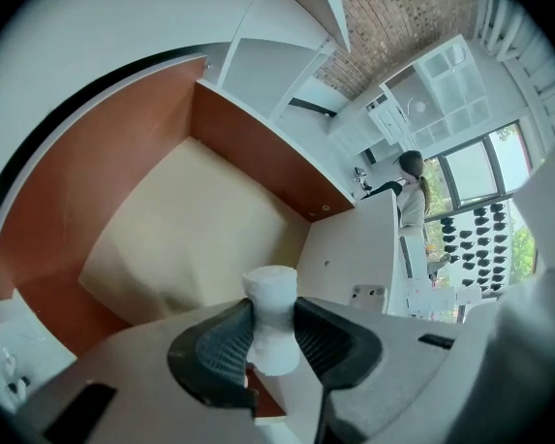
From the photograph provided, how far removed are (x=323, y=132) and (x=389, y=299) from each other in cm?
181.2

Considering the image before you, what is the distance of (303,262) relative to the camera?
0.239 meters

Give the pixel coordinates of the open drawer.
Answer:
(86, 208)

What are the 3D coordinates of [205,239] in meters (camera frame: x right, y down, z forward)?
(-0.097, 0.024, 0.184)

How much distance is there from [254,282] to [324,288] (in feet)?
0.368

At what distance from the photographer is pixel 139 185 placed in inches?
5.94

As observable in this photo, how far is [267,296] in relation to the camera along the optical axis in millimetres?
94

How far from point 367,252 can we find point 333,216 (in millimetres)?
102

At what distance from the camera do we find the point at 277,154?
0.187 meters

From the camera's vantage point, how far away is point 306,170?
0.191m

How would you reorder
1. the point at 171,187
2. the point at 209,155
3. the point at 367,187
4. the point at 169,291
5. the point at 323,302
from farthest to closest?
the point at 367,187 > the point at 209,155 > the point at 171,187 > the point at 169,291 > the point at 323,302

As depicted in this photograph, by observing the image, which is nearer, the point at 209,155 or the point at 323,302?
the point at 323,302

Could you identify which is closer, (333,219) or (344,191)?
(344,191)

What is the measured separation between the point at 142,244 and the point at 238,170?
0.180 m

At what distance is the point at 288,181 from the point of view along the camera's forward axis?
0.728 ft

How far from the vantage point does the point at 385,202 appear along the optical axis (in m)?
0.166

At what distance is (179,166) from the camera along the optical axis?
186mm

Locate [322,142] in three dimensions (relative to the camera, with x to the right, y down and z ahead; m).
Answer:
(0.466, -0.831, 1.400)
